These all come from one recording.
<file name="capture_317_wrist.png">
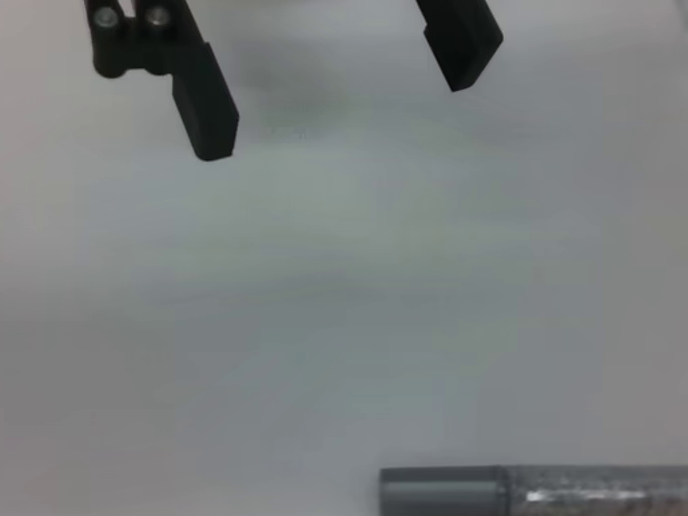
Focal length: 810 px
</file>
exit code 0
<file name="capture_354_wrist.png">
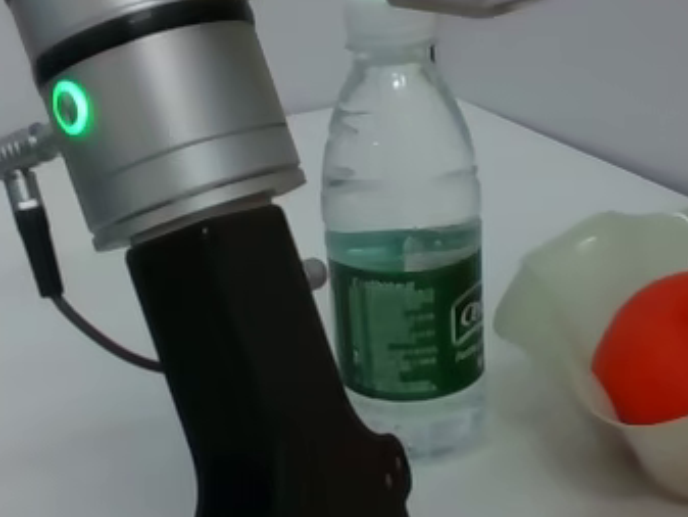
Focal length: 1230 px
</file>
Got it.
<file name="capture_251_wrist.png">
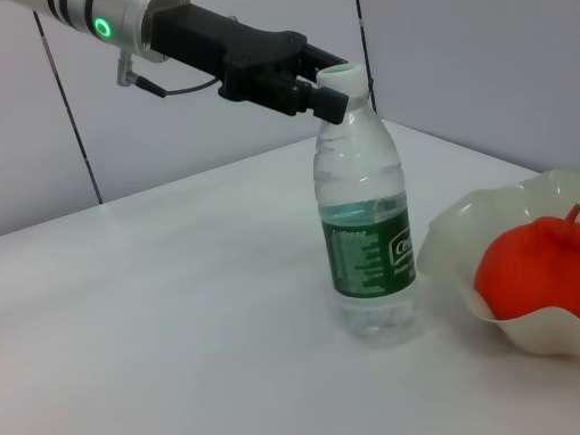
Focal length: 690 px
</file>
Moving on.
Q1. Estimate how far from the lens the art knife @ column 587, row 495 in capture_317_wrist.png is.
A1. 0.205 m

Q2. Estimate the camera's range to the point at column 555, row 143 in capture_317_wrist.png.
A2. 0.266 m

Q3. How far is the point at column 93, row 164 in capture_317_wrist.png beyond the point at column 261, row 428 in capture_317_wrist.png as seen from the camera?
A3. 0.042 m

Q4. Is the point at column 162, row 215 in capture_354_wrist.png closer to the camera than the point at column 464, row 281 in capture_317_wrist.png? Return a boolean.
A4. false

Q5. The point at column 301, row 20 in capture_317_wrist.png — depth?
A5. 0.294 m

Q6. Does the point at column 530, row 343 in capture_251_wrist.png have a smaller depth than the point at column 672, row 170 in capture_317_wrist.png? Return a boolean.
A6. false

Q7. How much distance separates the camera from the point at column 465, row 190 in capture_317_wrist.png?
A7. 0.259 m

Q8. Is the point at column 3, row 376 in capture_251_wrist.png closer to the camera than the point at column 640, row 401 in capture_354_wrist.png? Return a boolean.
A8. false

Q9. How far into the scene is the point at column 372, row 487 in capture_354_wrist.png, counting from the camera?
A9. 0.302 m

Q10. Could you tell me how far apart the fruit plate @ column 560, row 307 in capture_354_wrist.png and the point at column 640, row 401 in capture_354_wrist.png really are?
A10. 0.078 m

